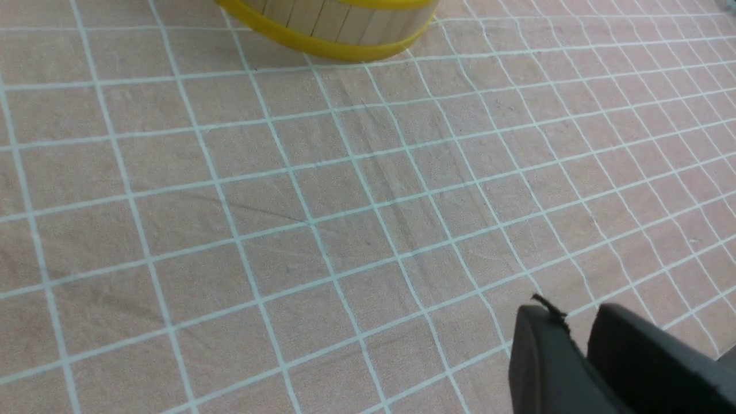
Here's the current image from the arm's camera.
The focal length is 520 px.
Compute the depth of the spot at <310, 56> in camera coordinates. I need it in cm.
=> Approximately 39.9 centimeters
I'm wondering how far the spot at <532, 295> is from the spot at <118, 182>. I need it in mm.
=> Approximately 285 millimeters
